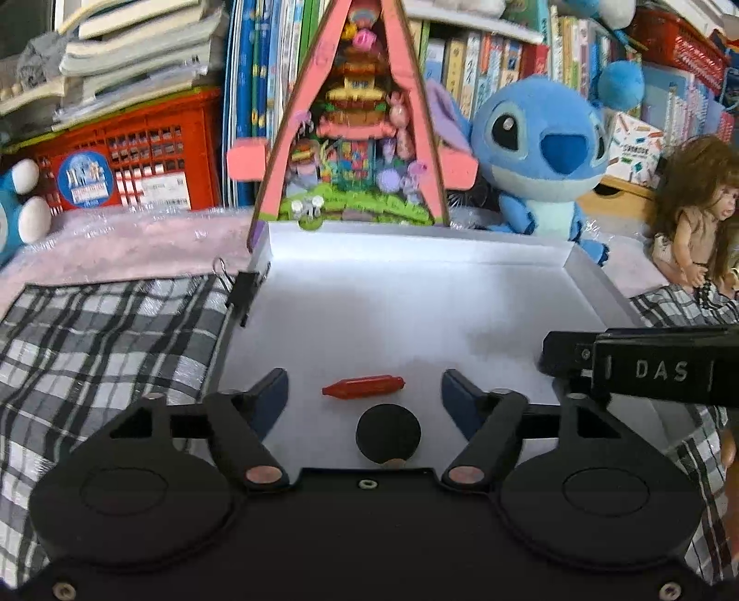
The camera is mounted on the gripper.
the point at x=146, y=41 range from camera	216 mm
distance camera to the white tray seen at x=415, y=296	258 mm
the point at x=256, y=89 depth (from camera)	298 mm
the point at x=89, y=316 depth from viewpoint	207 mm
the point at x=162, y=285 camera range	244 mm
